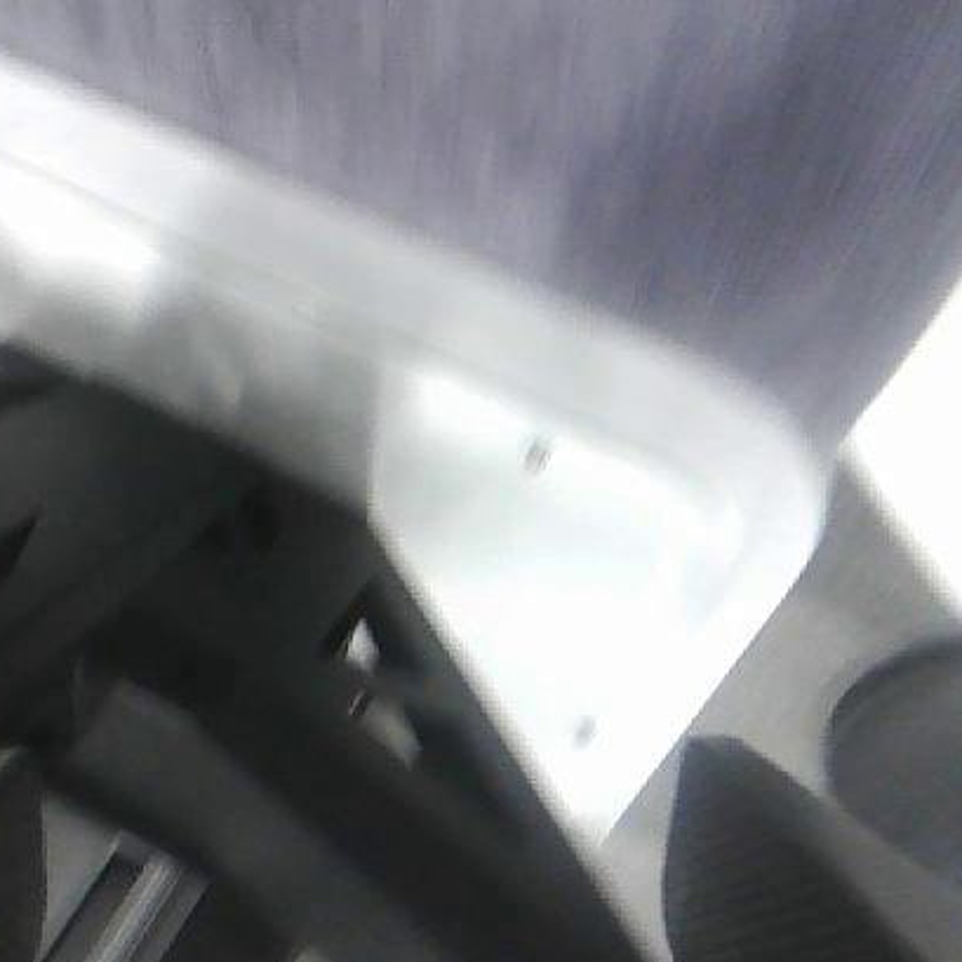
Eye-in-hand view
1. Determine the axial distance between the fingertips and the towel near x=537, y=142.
5.6cm
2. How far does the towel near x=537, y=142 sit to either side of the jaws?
Right by 2.5cm
